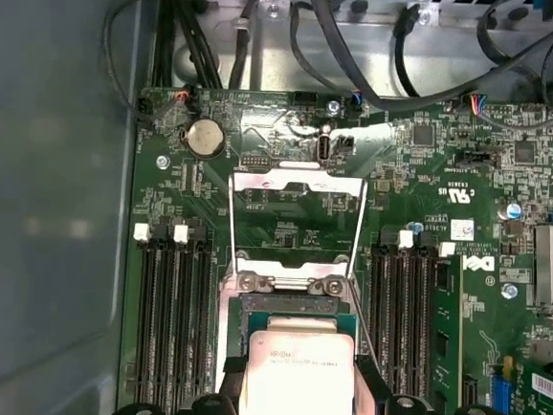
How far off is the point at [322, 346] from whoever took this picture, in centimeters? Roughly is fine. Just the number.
15

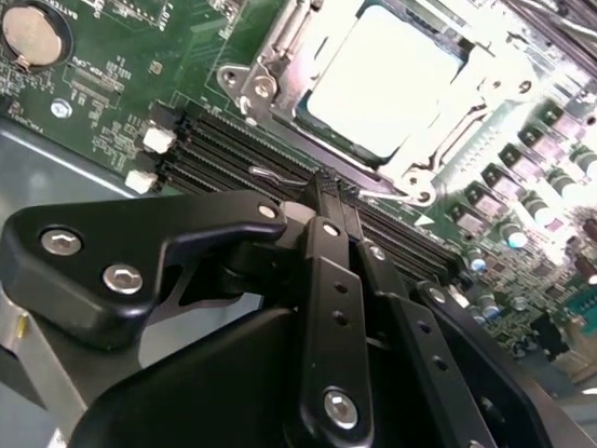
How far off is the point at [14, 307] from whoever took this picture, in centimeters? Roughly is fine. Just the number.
7

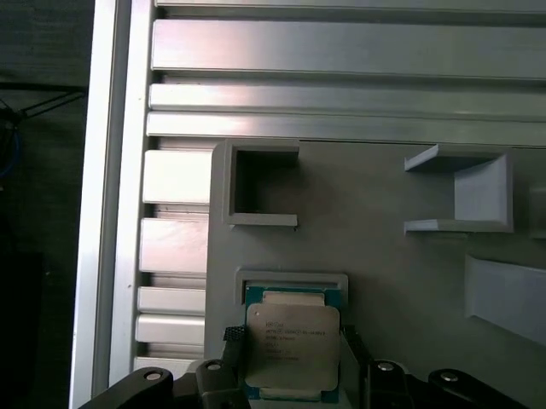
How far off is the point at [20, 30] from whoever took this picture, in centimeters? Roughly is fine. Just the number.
111

